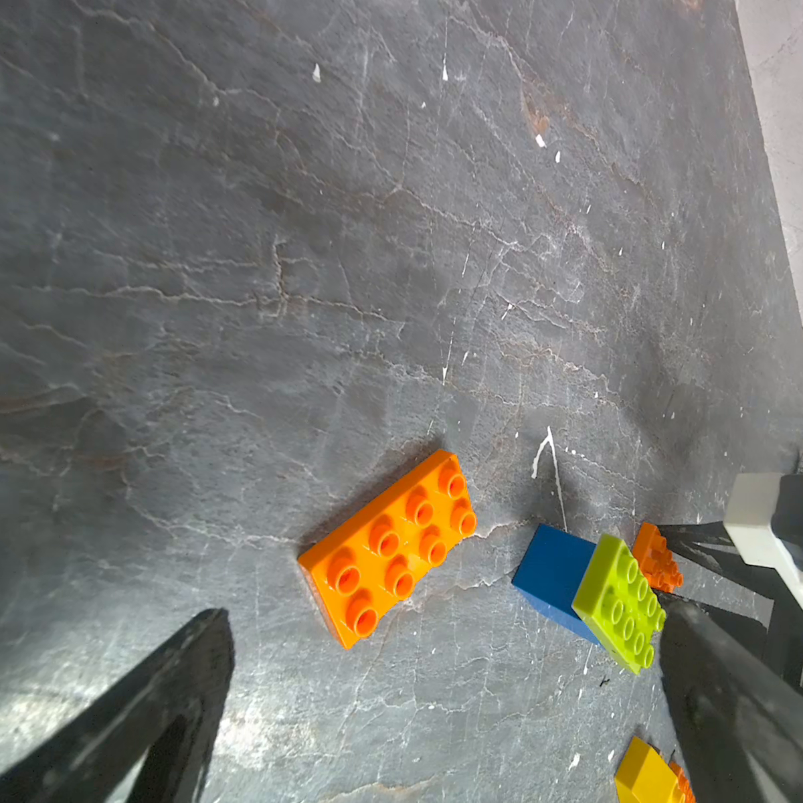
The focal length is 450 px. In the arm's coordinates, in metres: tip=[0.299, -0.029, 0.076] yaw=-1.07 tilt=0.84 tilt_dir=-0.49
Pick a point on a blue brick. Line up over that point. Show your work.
Blue brick: at (552, 573)
Spot straight below the gripper: (320, 556)
Offset right in the image ~ 0.111 m
Offset up in the image ~ -0.037 m
Image right, in the arm's axes = (cos(yaw), sin(yaw)) = (cos(-1.07), sin(-1.07)) = (0.480, -0.877)
Image up, in the arm's axes = (-sin(yaw), cos(yaw)) = (0.877, 0.480)
Move = offset right * image right + offset up * image up = 0.111 * (0.480, -0.877) + (-0.037) * (0.877, 0.480) = (0.021, -0.115) m
New position = tip + move = (0.299, -0.029) + (0.021, -0.115) = (0.320, -0.144) m
Length of the move = sqrt(0.021**2 + (-0.115)**2) = 0.117 m
Already lined up (within 0.02 m)? 0.117 >= 0.02, so no
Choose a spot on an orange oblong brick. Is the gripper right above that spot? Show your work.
Orange oblong brick: at (388, 550)
Spot straight below the gripper: (320, 556)
Offset right in the image ~ 0.023 m
Offset up in the image ~ -0.004 m
Image right, in the arm's axes = (cos(yaw), sin(yaw)) = (cos(-1.07), sin(-1.07)) = (0.480, -0.877)
Image up, in the arm's axes = (-sin(yaw), cos(yaw)) = (0.877, 0.480)
Move = offset right * image right + offset up * image up = 0.023 * (0.480, -0.877) + (-0.004) * (0.877, 0.480) = (0.008, -0.022) m
New position = tip + move = (0.299, -0.029) + (0.008, -0.022) = (0.307, -0.051) m
Length of the move = sqrt(0.008**2 + (-0.022)**2) = 0.023 m
Lined up (within 0.02 m)? 0.023 >= 0.02, so no
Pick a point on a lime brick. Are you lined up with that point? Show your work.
Lime brick: at (619, 600)
Spot straight below the gripper: (320, 556)
Offset right in the image ~ 0.111 m
Offset up in the image ~ -0.037 m
Image right, in the arm's axes = (cos(yaw), sin(yaw)) = (cos(-1.07), sin(-1.07)) = (0.480, -0.877)
Image up, in the arm's axes = (-sin(yaw), cos(yaw)) = (0.877, 0.480)
Move = offset right * image right + offset up * image up = 0.111 * (0.480, -0.877) + (-0.037) * (0.877, 0.480) = (0.021, -0.115) m
New position = tip + move = (0.299, -0.029) + (0.021, -0.115) = (0.320, -0.144) m
Length of the move = sqrt(0.021**2 + (-0.115)**2) = 0.117 m
Lined up (within 0.02 m)? 0.117 >= 0.02, so no
